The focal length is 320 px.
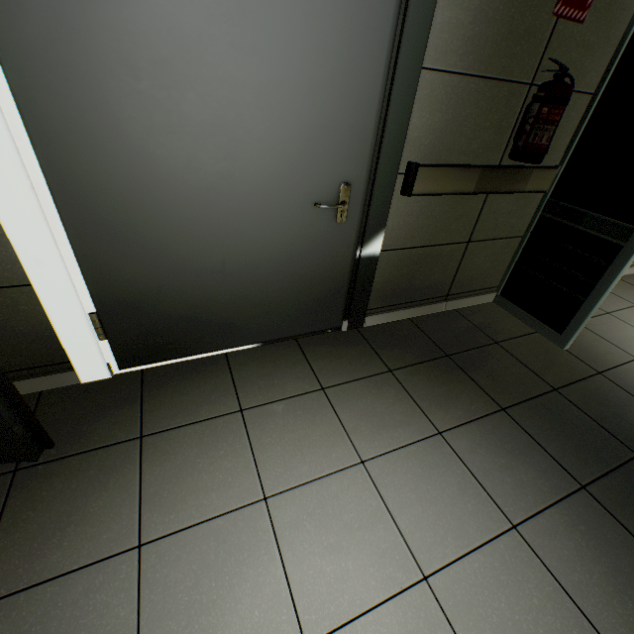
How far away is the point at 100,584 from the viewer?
1.13 metres

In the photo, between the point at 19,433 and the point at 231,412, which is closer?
the point at 19,433

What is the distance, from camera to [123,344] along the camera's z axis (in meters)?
1.80

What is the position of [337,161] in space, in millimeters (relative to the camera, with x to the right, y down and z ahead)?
(107, -816, 1668)

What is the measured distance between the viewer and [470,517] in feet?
4.70

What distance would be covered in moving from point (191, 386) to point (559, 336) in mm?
2752

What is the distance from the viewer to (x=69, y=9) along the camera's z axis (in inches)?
40.7

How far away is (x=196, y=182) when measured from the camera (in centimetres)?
147

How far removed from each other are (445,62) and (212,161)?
1274 millimetres

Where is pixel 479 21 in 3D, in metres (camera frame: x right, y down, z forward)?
(0.80, -1.45, 1.55)

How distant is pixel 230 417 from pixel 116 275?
36.6 inches

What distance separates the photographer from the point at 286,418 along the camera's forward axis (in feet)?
5.78

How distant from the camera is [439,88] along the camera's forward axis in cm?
167

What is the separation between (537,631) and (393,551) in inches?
21.0

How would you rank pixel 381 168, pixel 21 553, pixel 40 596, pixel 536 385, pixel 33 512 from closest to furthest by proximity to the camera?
pixel 40 596 → pixel 21 553 → pixel 33 512 → pixel 381 168 → pixel 536 385

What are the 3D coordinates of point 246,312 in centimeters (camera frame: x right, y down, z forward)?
(-45, -3, 200)

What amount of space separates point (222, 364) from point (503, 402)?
1.81m

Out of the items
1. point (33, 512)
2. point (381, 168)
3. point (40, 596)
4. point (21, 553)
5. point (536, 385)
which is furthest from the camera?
point (536, 385)

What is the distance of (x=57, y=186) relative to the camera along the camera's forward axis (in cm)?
128

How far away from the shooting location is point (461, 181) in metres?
2.02

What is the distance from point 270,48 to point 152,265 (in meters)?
1.10

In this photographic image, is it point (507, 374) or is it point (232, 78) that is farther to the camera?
point (507, 374)

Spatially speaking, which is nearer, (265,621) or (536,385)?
(265,621)
